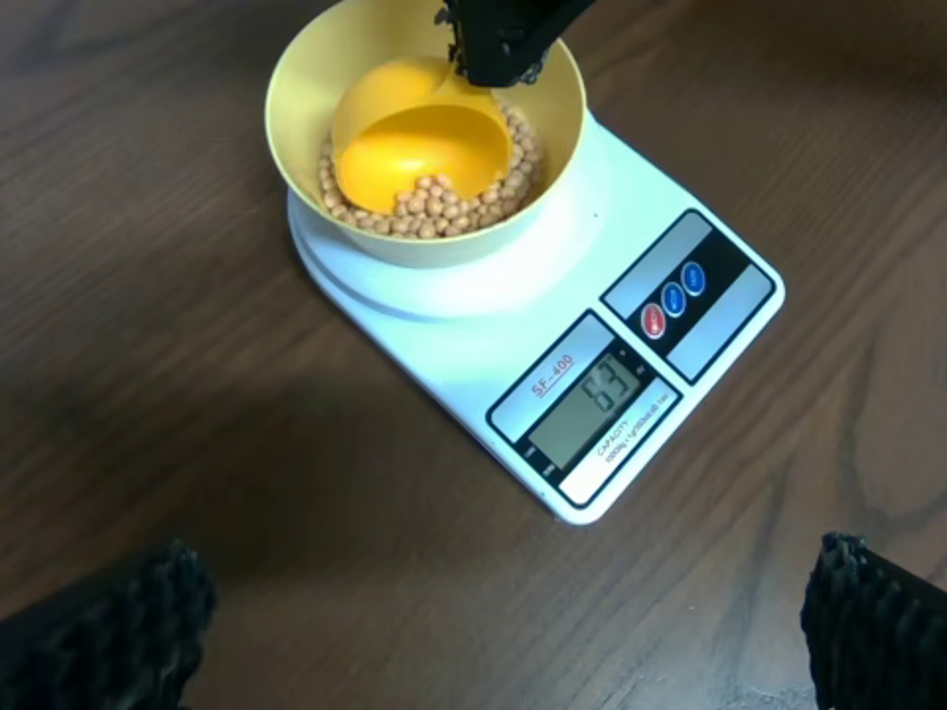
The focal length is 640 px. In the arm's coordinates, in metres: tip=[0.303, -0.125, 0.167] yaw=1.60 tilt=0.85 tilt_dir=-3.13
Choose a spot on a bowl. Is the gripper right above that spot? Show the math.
Bowl: pixel (304, 119)
Spot straight below the gripper: (497, 605)
Gap right in the picture ≈ -0.084 m
Gap up in the picture ≈ 0.183 m
Picture right, in the arm's axes = (cos(yaw), sin(yaw)) = (cos(1.60), sin(1.60)) = (-0.029, 1.000)
Picture up, in the arm's axes = (-sin(yaw), cos(yaw)) = (-1.000, -0.029)
Move = gap right · picture right + gap up · picture up = -0.084 · (-0.029, 1.000) + 0.183 · (-1.000, -0.029) = (-0.181, -0.089) m
New position = tip + move = (0.303, -0.125) + (-0.181, -0.089) = (0.122, -0.214) m
Distance to move = √((-0.181)² + (-0.089)²) = 0.202 m
Lined up (within 0.02 m)? 0.202 ≥ 0.02, so no
